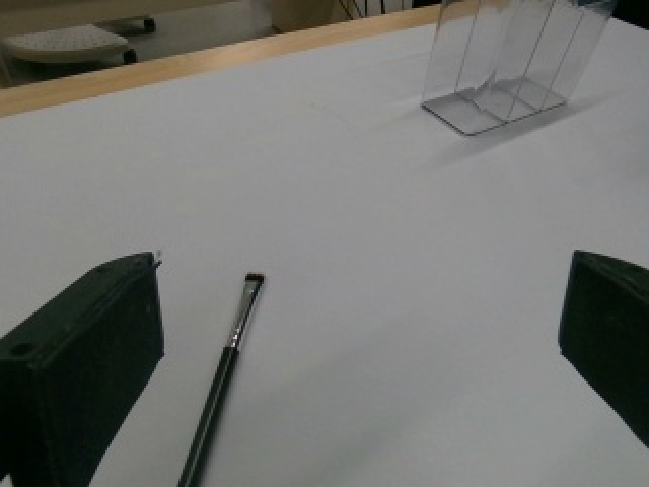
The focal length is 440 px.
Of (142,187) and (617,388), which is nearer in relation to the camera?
(617,388)

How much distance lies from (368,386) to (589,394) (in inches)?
3.87

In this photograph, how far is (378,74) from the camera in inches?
16.25

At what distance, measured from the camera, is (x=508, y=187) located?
300mm

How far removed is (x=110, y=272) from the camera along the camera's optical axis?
81mm

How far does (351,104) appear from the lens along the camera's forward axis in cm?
37.0

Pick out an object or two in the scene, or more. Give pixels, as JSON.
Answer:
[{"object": "clear plastic divided holder", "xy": [512, 61]}]

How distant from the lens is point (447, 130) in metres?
0.347

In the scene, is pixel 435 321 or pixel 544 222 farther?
pixel 544 222

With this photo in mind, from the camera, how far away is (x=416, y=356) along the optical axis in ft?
0.676

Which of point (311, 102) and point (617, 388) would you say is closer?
point (617, 388)

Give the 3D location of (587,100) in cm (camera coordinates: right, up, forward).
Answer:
(23.4, 12.7, 39.5)

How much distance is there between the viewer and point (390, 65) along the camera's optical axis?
16.76 inches

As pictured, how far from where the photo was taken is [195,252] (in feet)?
0.802

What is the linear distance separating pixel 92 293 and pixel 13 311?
180 millimetres

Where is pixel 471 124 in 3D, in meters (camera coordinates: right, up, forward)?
(0.111, 0.090, 0.335)

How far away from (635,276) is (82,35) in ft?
6.592

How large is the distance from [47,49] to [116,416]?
74.67 inches
